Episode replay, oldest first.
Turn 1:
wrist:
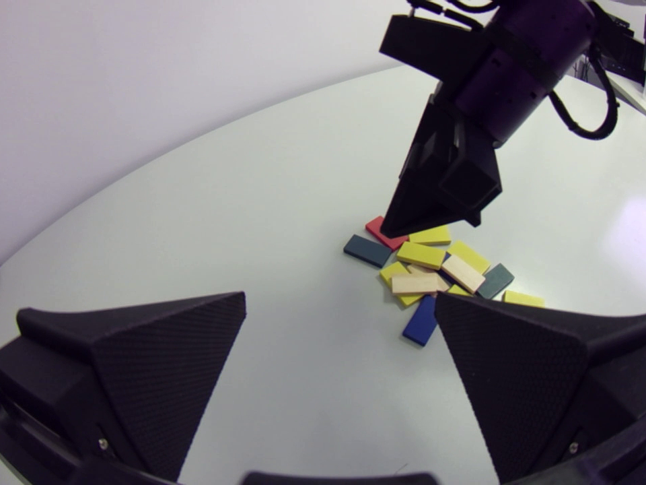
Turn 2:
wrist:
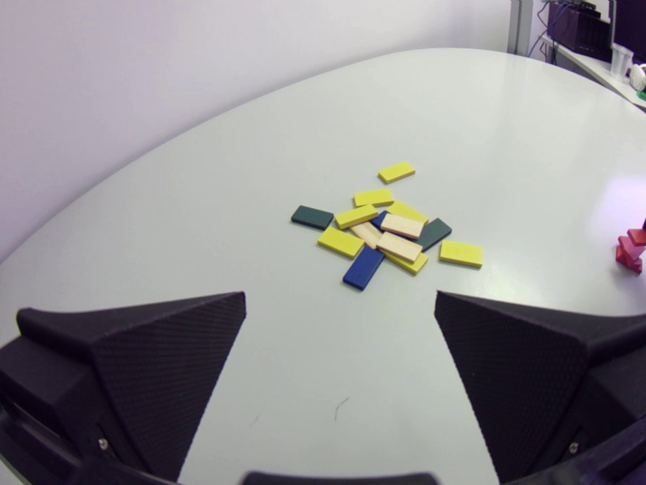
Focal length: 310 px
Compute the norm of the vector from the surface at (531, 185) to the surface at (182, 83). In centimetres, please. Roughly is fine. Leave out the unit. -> 62
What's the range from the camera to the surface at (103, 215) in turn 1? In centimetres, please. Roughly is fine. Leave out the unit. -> 40
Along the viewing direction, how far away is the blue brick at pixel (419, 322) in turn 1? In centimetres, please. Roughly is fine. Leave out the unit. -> 23
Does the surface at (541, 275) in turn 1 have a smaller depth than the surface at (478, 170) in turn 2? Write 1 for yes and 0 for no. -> 1
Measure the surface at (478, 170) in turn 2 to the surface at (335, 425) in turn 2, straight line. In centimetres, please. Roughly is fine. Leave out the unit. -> 33
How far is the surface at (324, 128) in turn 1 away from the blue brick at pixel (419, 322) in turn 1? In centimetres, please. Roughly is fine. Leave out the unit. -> 34
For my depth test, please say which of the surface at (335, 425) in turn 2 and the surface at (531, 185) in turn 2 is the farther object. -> surface at (531, 185) in turn 2
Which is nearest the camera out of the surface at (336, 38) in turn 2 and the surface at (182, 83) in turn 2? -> surface at (182, 83) in turn 2
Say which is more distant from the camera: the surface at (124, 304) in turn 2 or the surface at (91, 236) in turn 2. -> surface at (91, 236) in turn 2
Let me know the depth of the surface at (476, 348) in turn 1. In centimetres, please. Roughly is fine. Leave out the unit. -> 8
